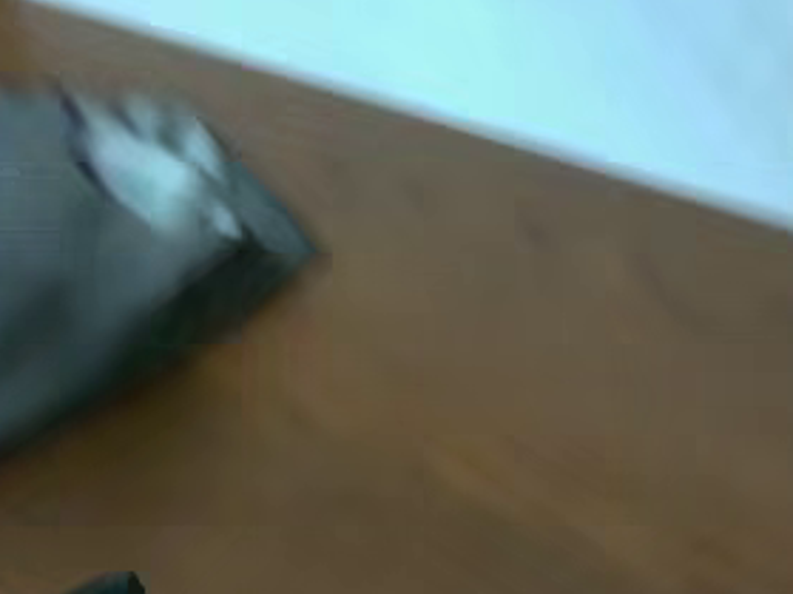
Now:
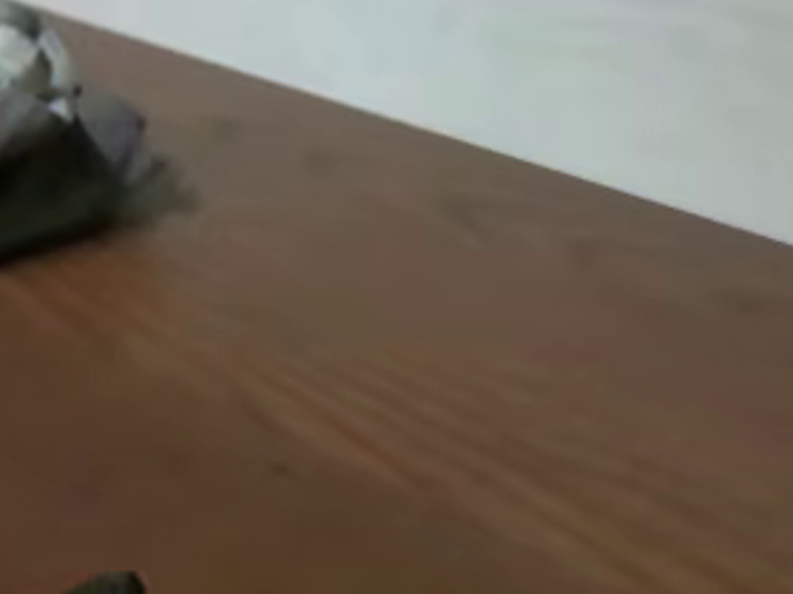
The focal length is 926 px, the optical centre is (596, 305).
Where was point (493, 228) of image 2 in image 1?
[570, 254]
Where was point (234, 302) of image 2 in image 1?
[382, 362]
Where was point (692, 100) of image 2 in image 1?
[732, 125]
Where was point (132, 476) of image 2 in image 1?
[345, 530]
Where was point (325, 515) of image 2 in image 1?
[480, 551]
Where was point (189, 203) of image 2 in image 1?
[324, 255]
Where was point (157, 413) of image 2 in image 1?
[350, 473]
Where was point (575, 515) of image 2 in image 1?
[653, 536]
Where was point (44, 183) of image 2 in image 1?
[228, 281]
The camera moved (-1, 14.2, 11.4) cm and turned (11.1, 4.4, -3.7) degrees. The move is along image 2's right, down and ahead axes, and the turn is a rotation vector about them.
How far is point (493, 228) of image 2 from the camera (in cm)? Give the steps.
In image 1: (570, 254)
Lens distortion: small
Corrected for the turn = (570, 254) rotated by (-11.1, -4.4, 3.7) degrees = (495, 431)
Disparity in y = 431 − 228 = 203 px
Pixels from centre = 431 − 305 = 126 px
Depth = (focal length × move down − pixels from centre × move ahead) ÷ disparity = (926 × 14.2 − 126 × 11.4) ÷ 203 = (13149.2 − 1436.4) ÷ 203 = 11712.8 ÷ 203 = 57.7 cm
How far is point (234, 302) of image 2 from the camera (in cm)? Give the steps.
In image 1: (382, 362)
Lens distortion: small
Corrected for the turn = (382, 362) rotated by (-11.1, -4.4, 3.7) degrees = (288, 533)
Disparity in y = 533 − 302 = 231 px
Pixels from centre = 533 − 305 = 228 px
Depth = (focal length × move down − pixels from centre × move ahead) ÷ disparity = (926 × 14.2 − 228 × 11.4) ÷ 231 = (13149.2 − 2599.2) ÷ 231 = 10550 ÷ 231 = 45.7 cm
